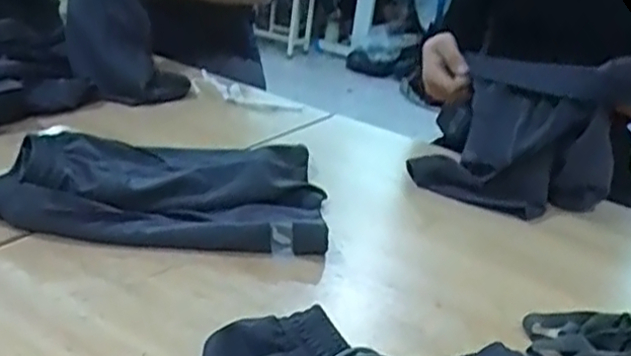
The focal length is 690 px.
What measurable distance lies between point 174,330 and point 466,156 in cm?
52.9

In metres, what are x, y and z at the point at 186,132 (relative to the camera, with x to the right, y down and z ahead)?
(-0.213, -0.075, 1.139)

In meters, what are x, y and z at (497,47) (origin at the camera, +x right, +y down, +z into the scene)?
(0.314, -0.225, 1.196)

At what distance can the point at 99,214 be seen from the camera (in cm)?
74.3

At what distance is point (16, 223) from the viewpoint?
0.766 metres

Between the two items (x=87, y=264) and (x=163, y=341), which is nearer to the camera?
(x=163, y=341)

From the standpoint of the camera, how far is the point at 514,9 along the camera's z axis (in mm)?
1114

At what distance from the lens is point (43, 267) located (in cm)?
67.9

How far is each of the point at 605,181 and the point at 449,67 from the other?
0.276 m

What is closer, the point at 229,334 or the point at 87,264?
the point at 229,334

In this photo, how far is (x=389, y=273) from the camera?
756 millimetres

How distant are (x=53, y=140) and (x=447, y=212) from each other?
0.505m

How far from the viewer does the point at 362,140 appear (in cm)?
122.6

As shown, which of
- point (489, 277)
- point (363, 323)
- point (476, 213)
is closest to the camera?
point (363, 323)

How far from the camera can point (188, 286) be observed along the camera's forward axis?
0.681 m

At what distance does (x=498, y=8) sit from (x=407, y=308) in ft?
2.139

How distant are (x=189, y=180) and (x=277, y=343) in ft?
1.101

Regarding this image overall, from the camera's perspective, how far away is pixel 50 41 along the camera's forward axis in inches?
42.46

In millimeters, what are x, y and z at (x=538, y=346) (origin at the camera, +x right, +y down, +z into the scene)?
(214, 161, 657)

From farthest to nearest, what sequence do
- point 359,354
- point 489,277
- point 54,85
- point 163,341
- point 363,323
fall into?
point 54,85 > point 489,277 > point 363,323 > point 163,341 > point 359,354

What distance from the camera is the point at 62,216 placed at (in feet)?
2.442

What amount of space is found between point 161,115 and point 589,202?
664 mm

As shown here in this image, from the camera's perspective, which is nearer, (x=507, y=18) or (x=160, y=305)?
(x=160, y=305)
